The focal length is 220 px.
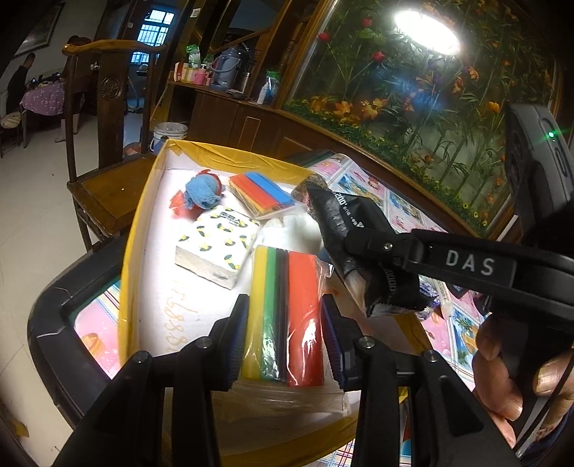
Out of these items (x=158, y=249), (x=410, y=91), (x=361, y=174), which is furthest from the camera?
(x=410, y=91)

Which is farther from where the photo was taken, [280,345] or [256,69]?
[256,69]

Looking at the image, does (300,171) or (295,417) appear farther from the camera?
(300,171)

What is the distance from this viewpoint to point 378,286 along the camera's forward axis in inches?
4.75

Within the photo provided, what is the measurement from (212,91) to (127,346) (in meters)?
1.652

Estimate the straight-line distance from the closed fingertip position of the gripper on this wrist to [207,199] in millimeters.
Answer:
113

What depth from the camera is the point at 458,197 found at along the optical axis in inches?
46.26

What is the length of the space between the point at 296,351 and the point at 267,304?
1.13 inches

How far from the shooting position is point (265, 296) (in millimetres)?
116

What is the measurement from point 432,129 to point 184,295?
5.116 feet

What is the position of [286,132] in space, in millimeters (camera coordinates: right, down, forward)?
(-1, -746, 1374)

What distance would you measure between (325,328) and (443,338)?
0.268m

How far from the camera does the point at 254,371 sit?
0.090 meters

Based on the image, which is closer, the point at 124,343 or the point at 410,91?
the point at 124,343

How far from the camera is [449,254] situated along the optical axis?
2.63 inches

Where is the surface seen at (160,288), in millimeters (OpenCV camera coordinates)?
(-94, 35, 144)

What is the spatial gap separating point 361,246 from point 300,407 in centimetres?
11.6

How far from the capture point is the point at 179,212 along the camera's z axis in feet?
0.658

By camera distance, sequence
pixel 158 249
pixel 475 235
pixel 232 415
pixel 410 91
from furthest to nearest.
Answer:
pixel 475 235, pixel 410 91, pixel 158 249, pixel 232 415

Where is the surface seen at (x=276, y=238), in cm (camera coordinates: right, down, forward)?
(-1.0, -0.3, 21.3)

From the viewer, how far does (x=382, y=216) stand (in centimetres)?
15.5

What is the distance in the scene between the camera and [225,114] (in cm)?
130.8

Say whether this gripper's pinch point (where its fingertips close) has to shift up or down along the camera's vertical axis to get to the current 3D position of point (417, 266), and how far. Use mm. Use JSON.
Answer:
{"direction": "up", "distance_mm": 25}

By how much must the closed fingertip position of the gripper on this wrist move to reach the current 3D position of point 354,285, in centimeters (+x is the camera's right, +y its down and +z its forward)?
(4.5, -0.6, 0.7)

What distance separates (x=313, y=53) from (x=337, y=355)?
5.483ft

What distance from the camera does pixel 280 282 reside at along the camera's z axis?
0.403 ft

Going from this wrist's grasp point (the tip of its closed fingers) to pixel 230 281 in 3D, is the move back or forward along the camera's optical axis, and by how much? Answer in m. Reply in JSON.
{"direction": "forward", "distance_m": 0.036}
